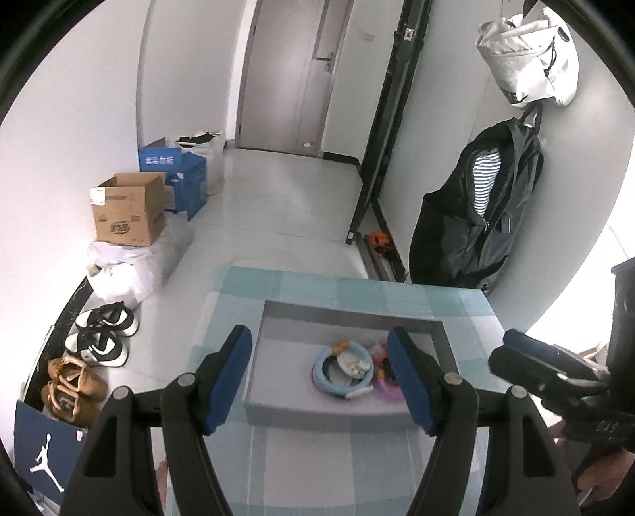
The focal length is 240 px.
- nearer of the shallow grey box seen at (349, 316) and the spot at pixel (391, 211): shallow grey box seen at (349, 316)
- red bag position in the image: not found
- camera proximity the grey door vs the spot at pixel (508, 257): spot at pixel (508, 257)
